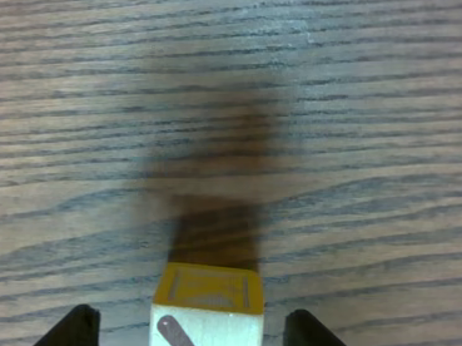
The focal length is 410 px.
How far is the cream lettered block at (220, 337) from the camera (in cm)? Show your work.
True span ≈ 2.9 cm
Endpoints: (151, 334), (261, 339)
Span in pixels = √((261 - 151)² + (339 - 334)²) = 110 px
Depth = focal length · true span / span in pixels = 410 · 2.9 / 110 = 10.8 cm
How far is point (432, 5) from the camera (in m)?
0.117
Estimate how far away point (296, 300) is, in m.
0.135
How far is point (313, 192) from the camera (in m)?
0.129
